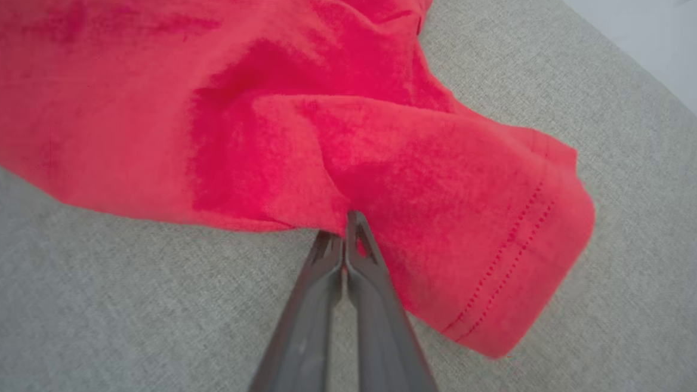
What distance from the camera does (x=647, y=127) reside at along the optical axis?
16.3cm

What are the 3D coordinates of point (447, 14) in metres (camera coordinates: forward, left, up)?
(0.172, -0.059, 0.108)

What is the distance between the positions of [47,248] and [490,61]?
23.1 centimetres

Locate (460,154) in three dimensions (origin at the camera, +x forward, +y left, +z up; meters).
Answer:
(0.103, -0.040, 0.015)

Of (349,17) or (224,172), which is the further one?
(349,17)

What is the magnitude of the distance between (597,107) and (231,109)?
7.80 inches

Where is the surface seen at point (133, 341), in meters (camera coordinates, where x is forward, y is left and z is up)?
(0.104, 0.081, -0.055)

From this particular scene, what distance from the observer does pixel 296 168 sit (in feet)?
0.367

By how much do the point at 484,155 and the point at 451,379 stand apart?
84 millimetres

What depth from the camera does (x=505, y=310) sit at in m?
0.097

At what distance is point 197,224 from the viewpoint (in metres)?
0.114

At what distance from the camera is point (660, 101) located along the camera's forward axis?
6.92 inches

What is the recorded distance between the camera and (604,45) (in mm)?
191

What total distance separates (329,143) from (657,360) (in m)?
0.169

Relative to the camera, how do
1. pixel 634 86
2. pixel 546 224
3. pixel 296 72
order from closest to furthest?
1. pixel 546 224
2. pixel 296 72
3. pixel 634 86

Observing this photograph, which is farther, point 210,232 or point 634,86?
point 634,86

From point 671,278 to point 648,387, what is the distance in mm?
54

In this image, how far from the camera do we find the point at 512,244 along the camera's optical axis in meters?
0.099

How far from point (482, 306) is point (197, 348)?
10.5 centimetres

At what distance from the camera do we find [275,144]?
116 millimetres

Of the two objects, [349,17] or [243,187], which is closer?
[243,187]

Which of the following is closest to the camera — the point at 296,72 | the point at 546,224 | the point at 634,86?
the point at 546,224

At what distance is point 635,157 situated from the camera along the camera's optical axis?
0.494 ft
